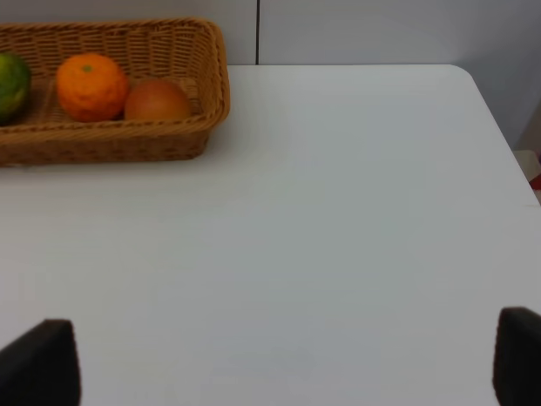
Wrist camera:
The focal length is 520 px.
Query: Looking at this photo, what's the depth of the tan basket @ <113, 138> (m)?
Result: Approximately 0.472 meters.
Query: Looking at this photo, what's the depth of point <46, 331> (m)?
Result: Approximately 0.108 meters.
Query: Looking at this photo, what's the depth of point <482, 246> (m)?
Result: Approximately 0.470 meters.
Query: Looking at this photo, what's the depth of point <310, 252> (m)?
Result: Approximately 0.463 meters.
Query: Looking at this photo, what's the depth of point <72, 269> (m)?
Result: Approximately 0.447 meters.
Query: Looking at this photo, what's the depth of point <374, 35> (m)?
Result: Approximately 0.638 meters.
